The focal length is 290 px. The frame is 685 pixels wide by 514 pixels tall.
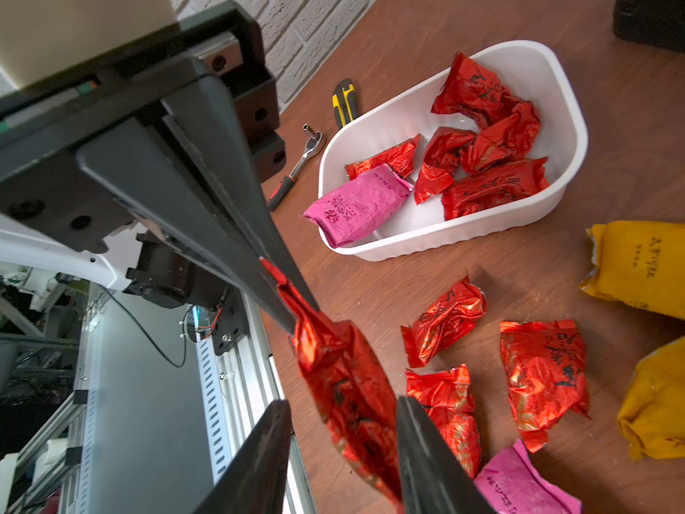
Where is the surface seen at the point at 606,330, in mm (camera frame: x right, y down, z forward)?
(213, 55, 229)

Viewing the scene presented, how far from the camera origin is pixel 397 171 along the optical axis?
0.388m

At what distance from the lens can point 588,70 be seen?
0.300 m

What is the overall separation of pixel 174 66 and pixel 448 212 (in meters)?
0.286

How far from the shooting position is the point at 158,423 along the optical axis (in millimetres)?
538

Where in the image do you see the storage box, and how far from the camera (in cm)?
[573, 134], 24.3 cm

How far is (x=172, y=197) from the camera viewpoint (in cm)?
9.3

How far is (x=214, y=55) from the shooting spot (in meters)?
0.111

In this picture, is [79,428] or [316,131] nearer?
[316,131]

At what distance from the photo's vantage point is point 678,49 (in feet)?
0.825

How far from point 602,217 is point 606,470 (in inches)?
7.40

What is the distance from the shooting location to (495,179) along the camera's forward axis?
291mm

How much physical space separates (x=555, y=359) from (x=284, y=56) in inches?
25.83

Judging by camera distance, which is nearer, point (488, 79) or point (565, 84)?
point (565, 84)

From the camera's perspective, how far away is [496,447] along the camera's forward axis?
0.247 meters

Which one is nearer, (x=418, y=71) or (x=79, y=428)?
(x=418, y=71)

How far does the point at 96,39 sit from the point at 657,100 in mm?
407

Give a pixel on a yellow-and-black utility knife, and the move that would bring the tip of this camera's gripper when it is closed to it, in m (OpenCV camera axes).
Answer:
(343, 102), offset (-0.001, -0.325, 0.453)

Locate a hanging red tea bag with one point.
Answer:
[340, 387]

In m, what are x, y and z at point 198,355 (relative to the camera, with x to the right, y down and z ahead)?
(-0.264, 0.168, 0.534)
